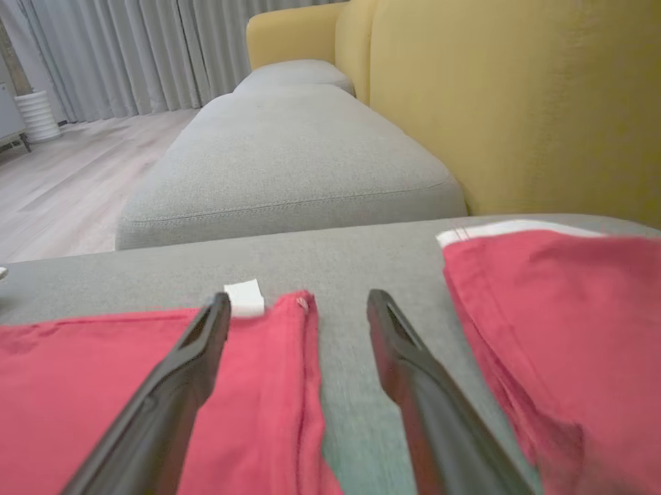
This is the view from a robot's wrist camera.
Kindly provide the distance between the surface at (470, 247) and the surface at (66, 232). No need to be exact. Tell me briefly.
Roughly 144 cm in a straight line.
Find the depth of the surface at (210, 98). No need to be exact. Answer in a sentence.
I'd estimate 327 cm.
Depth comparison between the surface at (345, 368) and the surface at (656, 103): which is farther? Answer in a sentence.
The more distant is the surface at (656, 103).
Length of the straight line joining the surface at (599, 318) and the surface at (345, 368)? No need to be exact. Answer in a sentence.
It's about 12 cm.
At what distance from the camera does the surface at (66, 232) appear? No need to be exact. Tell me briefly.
117 cm, roughly.
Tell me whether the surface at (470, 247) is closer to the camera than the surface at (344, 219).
yes
